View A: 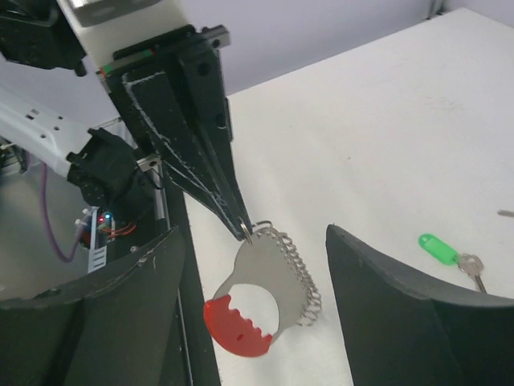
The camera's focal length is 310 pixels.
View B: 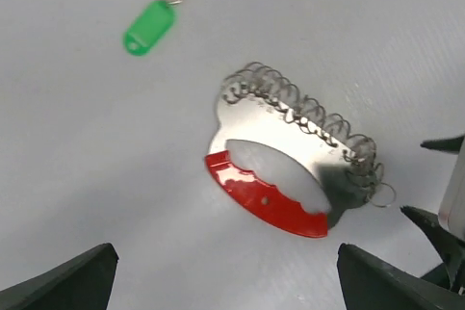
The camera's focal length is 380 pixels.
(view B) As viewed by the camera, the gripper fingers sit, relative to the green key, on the right.
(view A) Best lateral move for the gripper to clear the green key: left.
